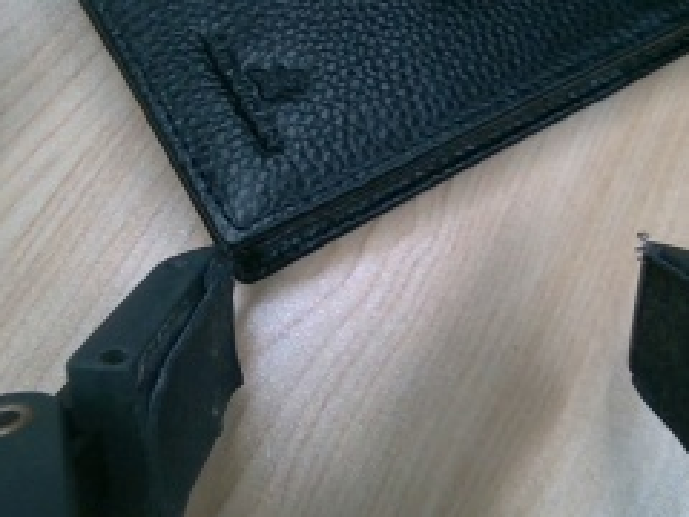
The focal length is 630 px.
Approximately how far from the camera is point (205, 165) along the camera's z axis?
10.7 cm

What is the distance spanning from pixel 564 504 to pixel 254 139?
8.3 centimetres

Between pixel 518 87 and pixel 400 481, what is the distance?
0.248 feet

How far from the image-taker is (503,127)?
0.123 metres

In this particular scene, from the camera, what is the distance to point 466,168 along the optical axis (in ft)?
0.412

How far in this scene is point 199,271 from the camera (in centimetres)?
8.5

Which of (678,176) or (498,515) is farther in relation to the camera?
(678,176)

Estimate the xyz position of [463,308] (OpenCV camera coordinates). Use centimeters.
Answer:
(2.3, 0.9, 11.7)

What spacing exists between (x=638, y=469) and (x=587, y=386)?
0.016 metres

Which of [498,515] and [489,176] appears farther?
[489,176]

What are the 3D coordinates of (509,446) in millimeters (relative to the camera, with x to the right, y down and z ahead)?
(29, 33, 109)

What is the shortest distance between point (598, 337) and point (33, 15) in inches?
5.29

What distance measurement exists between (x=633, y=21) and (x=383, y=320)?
0.267 feet

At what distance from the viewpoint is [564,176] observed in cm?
12.9

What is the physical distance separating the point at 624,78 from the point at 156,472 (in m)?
0.124

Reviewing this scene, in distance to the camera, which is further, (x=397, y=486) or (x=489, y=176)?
(x=489, y=176)

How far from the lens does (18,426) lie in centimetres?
6.3

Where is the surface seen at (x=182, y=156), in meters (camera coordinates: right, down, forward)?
(-0.027, -0.017, 0.107)

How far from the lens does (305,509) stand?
10.3cm

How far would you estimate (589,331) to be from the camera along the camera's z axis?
0.384 ft

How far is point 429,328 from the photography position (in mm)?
116
